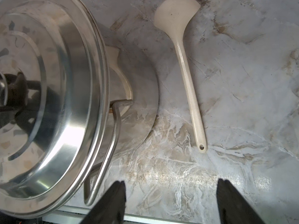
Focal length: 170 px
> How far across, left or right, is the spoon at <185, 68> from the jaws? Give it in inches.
Right by 0.8 inches
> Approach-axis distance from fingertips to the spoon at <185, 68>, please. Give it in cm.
23.2 centimetres
